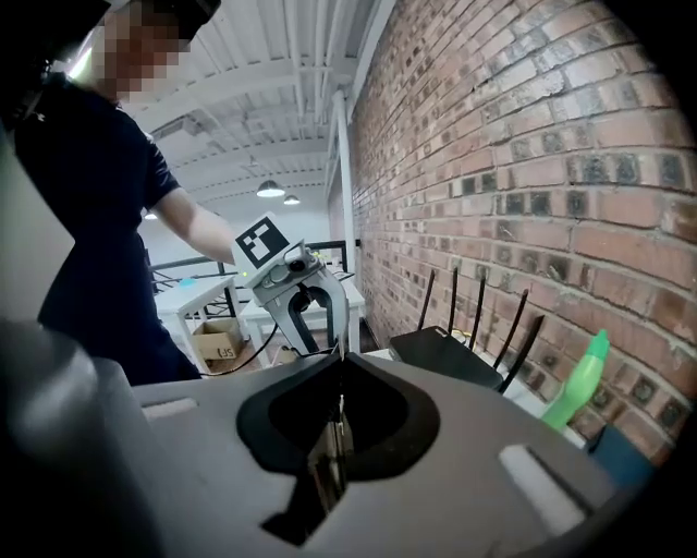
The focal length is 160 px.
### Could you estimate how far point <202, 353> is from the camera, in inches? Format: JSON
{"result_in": 46.5}

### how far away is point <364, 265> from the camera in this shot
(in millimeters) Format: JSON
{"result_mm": 1619}

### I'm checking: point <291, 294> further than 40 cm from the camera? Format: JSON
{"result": false}

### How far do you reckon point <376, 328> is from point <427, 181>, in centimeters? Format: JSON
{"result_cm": 121.4}

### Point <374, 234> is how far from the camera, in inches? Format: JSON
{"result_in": 48.7}

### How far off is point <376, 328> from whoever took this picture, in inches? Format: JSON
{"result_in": 55.6}

